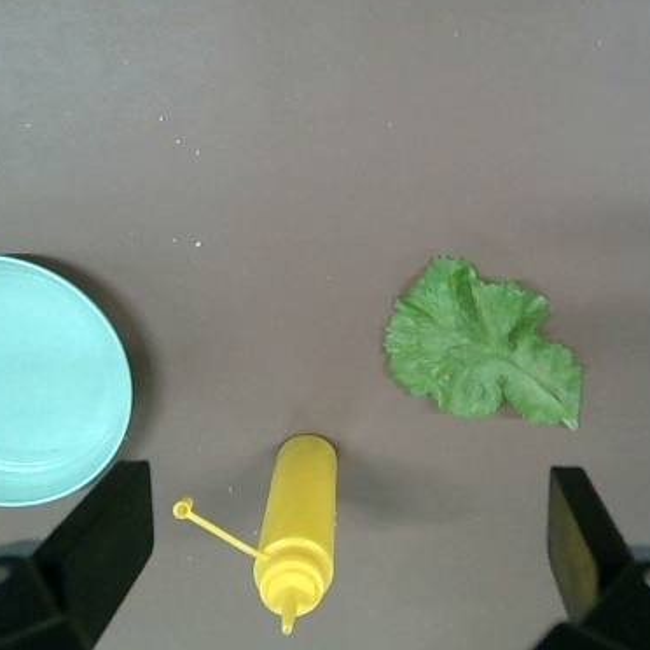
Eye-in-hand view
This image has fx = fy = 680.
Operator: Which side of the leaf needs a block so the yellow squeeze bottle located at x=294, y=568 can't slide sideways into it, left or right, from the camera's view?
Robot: left
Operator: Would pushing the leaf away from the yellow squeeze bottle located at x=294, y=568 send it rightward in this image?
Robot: yes
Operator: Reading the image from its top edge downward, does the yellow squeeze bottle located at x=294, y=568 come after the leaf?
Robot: yes
